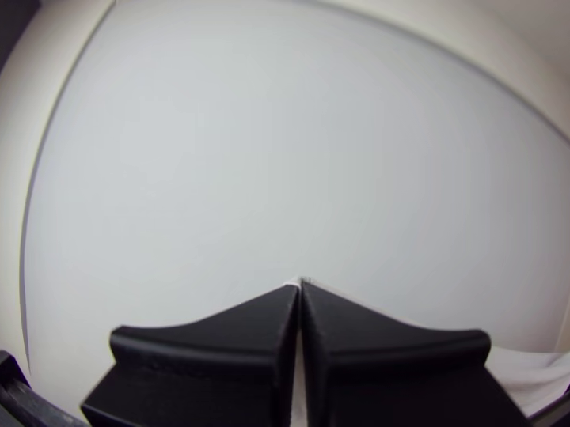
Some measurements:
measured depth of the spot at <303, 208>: 0.532 metres.
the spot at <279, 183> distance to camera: 0.533 metres.
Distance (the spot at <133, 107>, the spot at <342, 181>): 0.502 metres.
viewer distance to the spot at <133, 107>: 0.530 metres.
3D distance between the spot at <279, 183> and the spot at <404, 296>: 0.358 metres.
